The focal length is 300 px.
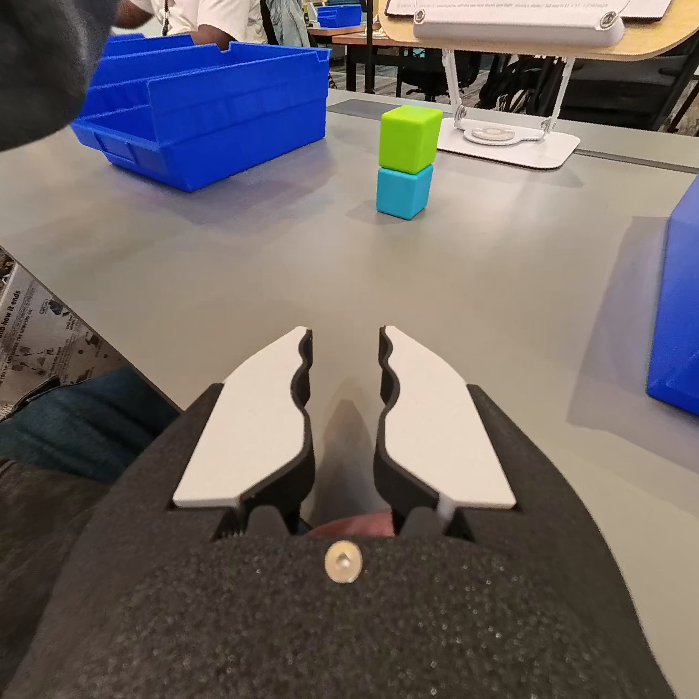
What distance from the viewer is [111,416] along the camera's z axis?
1.016 feet

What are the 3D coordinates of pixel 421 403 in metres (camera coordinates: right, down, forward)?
(0.020, 0.015, 0.086)

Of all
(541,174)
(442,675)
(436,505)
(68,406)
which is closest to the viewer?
(442,675)

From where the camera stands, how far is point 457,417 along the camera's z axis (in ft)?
0.268

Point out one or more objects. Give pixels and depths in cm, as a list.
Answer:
- paper board (513, 7): 32.2 cm
- cyan cube (403, 191): 29.6 cm
- blue bin (205, 109): 32.8 cm

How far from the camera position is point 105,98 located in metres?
0.405

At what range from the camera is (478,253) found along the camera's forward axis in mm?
272

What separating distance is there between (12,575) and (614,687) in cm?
30.3

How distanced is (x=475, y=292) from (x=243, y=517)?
226mm

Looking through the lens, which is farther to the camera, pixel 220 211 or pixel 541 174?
pixel 541 174

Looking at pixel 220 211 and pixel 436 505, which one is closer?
pixel 436 505

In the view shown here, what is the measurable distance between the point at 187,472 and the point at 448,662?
5.8 centimetres

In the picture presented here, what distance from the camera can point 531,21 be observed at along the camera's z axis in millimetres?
306

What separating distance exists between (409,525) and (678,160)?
2.045ft

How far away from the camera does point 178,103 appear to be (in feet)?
0.999

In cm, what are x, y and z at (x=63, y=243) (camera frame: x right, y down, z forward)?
(-27.7, -10.2, 29.2)

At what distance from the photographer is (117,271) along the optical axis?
261 millimetres

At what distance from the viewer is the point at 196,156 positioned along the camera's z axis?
1.130 feet
